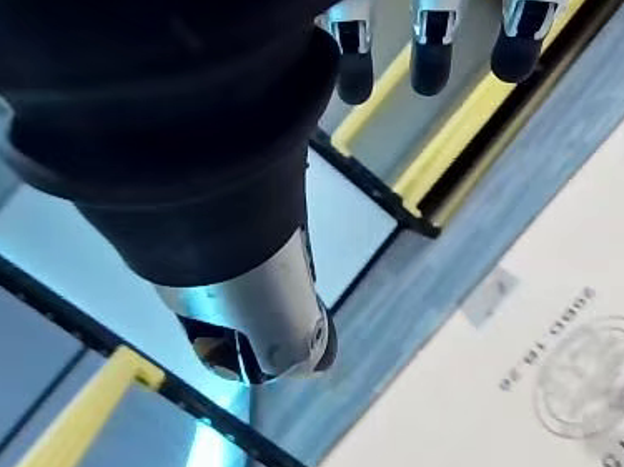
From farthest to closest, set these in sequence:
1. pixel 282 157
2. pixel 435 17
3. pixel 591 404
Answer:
1. pixel 591 404
2. pixel 435 17
3. pixel 282 157

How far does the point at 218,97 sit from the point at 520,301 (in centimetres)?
33.1

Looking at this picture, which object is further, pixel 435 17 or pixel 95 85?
pixel 435 17

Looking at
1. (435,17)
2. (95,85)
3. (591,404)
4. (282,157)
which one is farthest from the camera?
(591,404)

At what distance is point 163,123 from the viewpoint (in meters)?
0.069

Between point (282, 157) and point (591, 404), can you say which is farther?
point (591, 404)

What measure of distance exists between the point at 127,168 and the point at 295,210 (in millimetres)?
37

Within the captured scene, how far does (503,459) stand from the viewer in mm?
266

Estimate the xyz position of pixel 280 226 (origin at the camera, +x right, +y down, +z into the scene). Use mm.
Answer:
(-6, -2, 99)

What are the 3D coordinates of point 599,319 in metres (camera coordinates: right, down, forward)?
(0.156, 0.047, 0.268)

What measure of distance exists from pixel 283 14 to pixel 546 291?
0.321 meters

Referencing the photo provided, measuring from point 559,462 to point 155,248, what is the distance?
22.3 cm

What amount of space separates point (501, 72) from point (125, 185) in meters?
0.155

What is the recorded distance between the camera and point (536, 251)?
37.1cm

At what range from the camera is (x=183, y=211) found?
83 millimetres

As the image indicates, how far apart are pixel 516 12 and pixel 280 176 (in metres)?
0.113

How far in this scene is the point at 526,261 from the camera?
375mm

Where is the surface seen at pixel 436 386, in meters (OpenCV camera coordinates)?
(0.091, 0.111, 0.373)

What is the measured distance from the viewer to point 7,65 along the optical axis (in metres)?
0.057

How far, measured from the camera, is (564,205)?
0.379 metres

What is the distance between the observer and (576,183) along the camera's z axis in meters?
0.385

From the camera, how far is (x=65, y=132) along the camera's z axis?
6.9cm
